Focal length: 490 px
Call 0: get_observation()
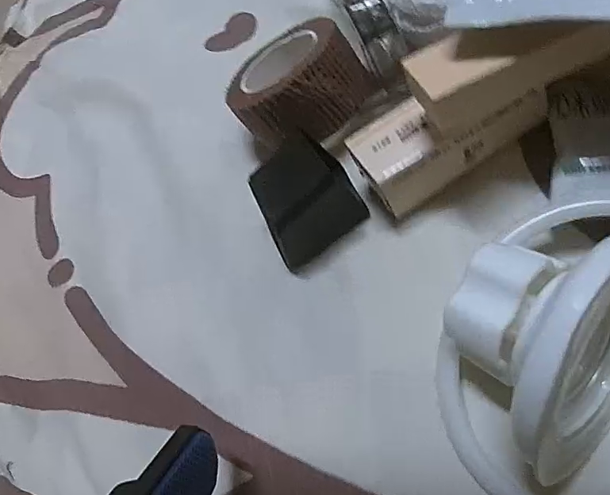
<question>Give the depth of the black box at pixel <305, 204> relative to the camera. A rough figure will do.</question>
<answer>12 centimeters.</answer>
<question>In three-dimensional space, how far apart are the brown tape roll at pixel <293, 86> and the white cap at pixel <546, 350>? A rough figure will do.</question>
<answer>9 centimeters.</answer>
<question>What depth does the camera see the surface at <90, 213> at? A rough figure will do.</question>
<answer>18 centimeters.</answer>
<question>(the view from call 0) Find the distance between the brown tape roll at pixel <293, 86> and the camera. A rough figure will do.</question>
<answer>13 centimeters.</answer>
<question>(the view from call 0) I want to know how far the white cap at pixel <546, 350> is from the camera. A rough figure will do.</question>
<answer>7 centimeters.</answer>
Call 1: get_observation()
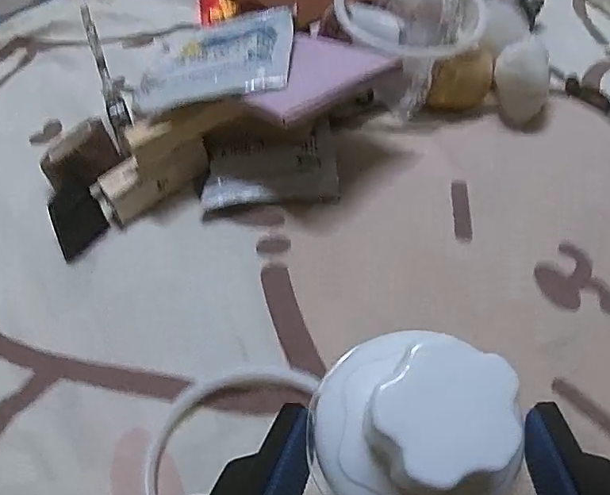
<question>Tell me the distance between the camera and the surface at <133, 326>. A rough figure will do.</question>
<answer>19 centimeters.</answer>
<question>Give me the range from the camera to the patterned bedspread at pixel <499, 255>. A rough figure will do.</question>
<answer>18 centimeters.</answer>
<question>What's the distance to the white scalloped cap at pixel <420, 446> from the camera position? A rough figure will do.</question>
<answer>9 centimeters.</answer>
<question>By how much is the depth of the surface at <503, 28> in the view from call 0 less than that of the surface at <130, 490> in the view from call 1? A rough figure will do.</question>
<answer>5 centimeters.</answer>
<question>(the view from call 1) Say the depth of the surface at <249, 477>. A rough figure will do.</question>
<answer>9 centimeters.</answer>
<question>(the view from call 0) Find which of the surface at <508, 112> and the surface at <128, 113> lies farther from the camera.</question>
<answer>The surface at <128, 113>.</answer>
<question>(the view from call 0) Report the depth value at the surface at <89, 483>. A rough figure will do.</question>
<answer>14 centimeters.</answer>
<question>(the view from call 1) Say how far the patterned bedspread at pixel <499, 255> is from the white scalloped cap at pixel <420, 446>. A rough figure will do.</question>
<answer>11 centimeters.</answer>
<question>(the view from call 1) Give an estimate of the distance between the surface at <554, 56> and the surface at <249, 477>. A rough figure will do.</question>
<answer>30 centimeters.</answer>
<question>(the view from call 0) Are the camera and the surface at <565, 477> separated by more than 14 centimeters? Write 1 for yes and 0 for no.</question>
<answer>0</answer>
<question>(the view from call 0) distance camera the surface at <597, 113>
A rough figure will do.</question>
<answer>11 centimeters.</answer>
